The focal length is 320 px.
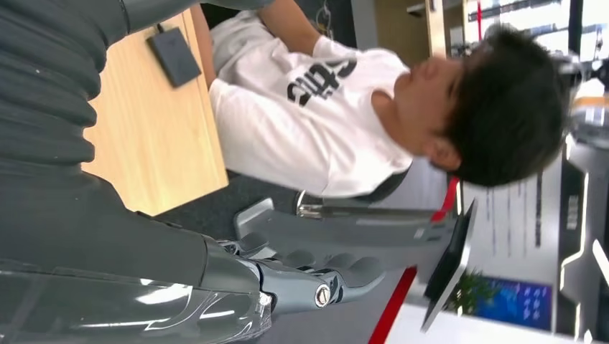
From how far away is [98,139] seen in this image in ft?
1.46

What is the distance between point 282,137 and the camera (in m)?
0.63

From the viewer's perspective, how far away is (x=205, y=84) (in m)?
0.62

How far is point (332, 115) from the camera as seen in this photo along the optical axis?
64.3cm
